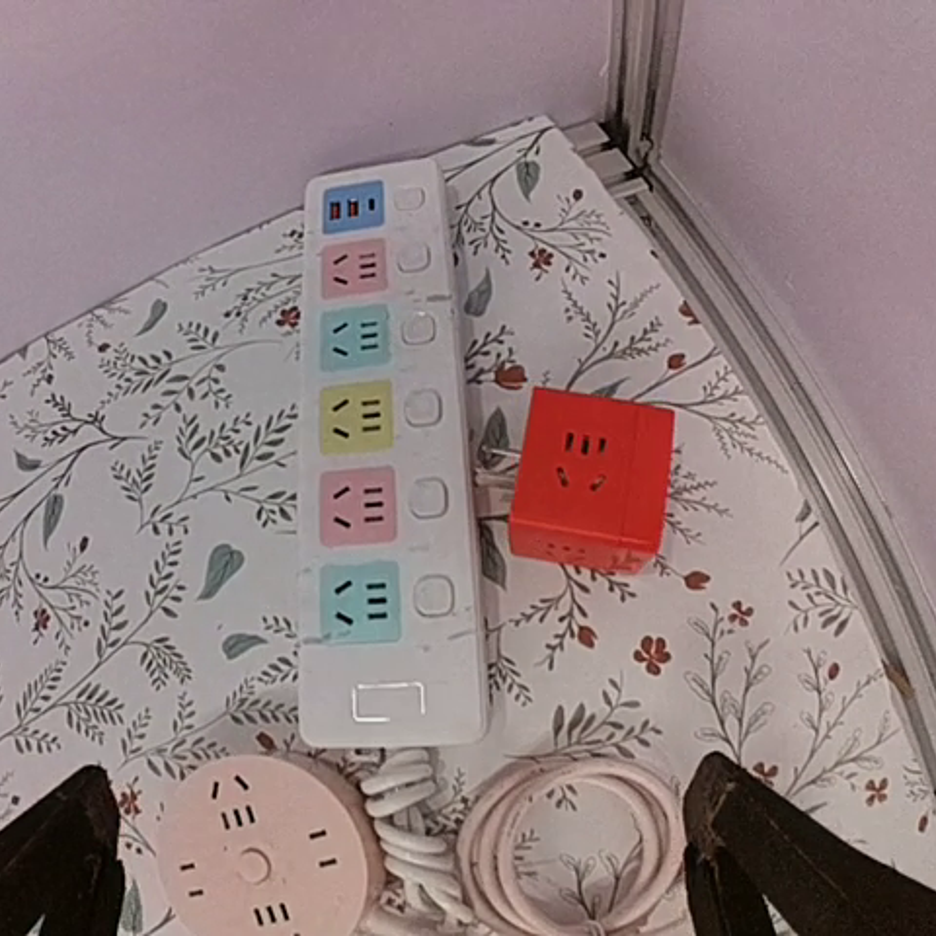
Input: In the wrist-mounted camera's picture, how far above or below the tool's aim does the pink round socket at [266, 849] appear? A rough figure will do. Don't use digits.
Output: Sixteen centimetres down
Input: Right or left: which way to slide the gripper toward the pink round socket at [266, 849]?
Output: Left
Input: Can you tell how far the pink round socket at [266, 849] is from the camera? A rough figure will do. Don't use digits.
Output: Twenty-four centimetres
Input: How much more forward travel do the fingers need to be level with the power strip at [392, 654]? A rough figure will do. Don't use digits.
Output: Fourteen centimetres
